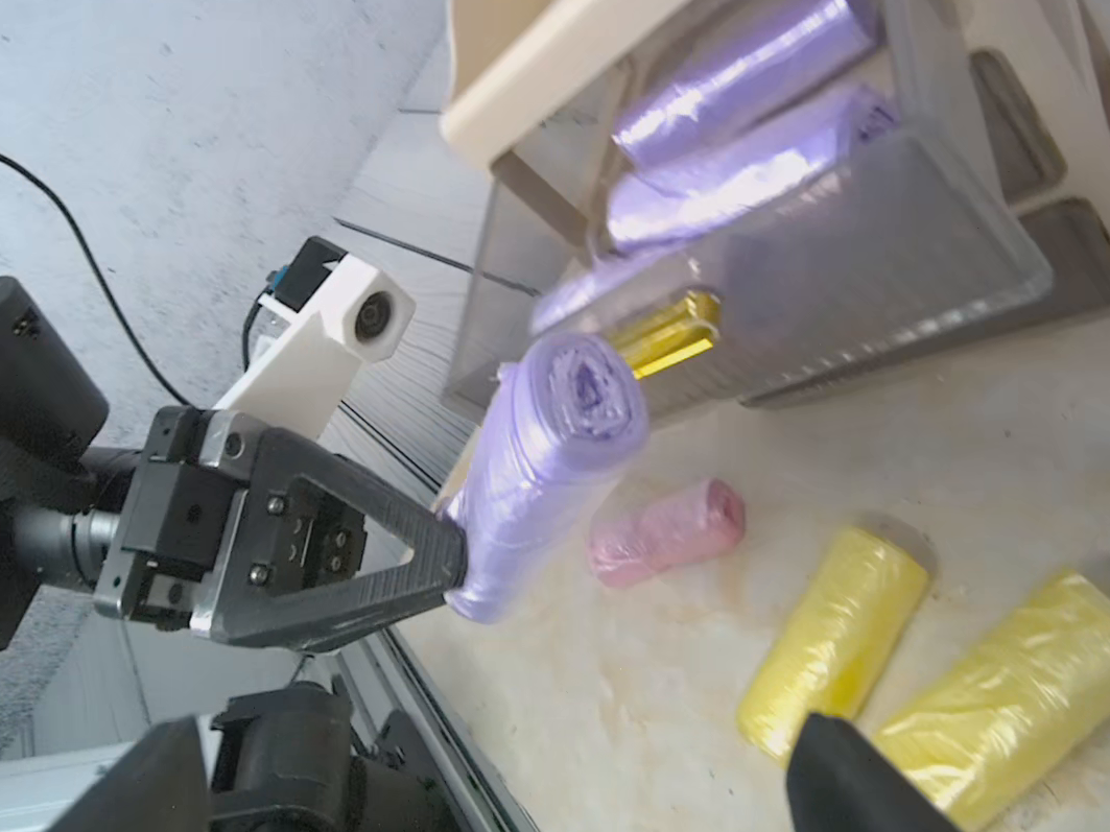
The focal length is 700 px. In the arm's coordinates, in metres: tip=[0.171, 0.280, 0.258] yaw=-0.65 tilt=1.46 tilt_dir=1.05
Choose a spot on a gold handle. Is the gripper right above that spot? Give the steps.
Gold handle: pixel (663, 332)
Going straight down, the gripper lands: below the image
Error right in the image ≈ 0.009 m
Error up in the image ≈ 0.125 m
Image right, in the arm's axes = (cos(yaw), sin(yaw)) = (cos(-0.65), sin(-0.65)) = (0.796, -0.605)
Image up, in the arm's axes = (-sin(yaw), cos(yaw)) = (0.605, 0.796)
Move = error right · image right + error up · image up = 0.009 · (0.796, -0.605) + 0.125 · (0.605, 0.796) = (0.083, 0.094) m
New position = tip + move = (0.171, 0.280) + (0.083, 0.094) = (0.254, 0.374) m
Length of the move = √(0.083² + 0.094²) = 0.125 m
Lined up (within 0.02 m)? 0.125 ≥ 0.02, so no
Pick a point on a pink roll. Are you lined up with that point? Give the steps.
Pink roll: pixel (669, 530)
Going straight down, the gripper lands: below the image
Error right in the image ≈ -0.103 m
Error up in the image ≈ 0.210 m
Image right, in the arm's axes = (cos(yaw), sin(yaw)) = (cos(-0.65), sin(-0.65)) = (0.796, -0.605)
Image up, in the arm's axes = (-sin(yaw), cos(yaw)) = (0.605, 0.796)
Move = error right · image right + error up · image up = -0.103 · (0.796, -0.605) + 0.210 · (0.605, 0.796) = (0.045, 0.229) m
New position = tip + move = (0.171, 0.280) + (0.045, 0.229) = (0.216, 0.509) m
Length of the move = √(0.045² + 0.229²) = 0.233 m
Lined up (within 0.02 m)? 0.233 ≥ 0.02, so no
